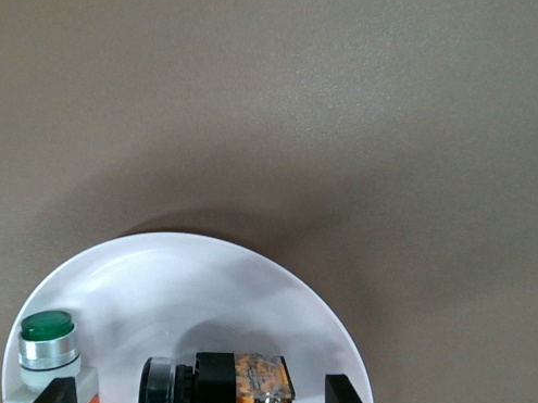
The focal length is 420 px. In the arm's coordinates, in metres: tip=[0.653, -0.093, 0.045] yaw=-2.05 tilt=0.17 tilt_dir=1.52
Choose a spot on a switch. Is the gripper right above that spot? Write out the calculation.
Switch: at (216, 397)
Where the gripper would land: (221, 330)
Offset right in the picture ≈ 0.003 m
Offset up in the picture ≈ -0.015 m
Picture right, in the arm's axes = (cos(yaw), sin(yaw)) = (cos(-2.05), sin(-2.05)) = (-0.461, -0.887)
Picture up, in the arm's axes = (-sin(yaw), cos(yaw)) = (0.887, -0.461)
Move = offset right * picture right + offset up * picture up = 0.003 * (-0.461, -0.887) + (-0.015) * (0.887, -0.461) = (-0.015, 0.004) m
Target = tip + move = (0.653, -0.093) + (-0.015, 0.004) = (0.638, -0.089) m
Length of the move = sqrt((-0.015)^2 + 0.004^2) = 0.016 m
Lined up (within 0.02 m)? 0.016 < 0.02, so yes
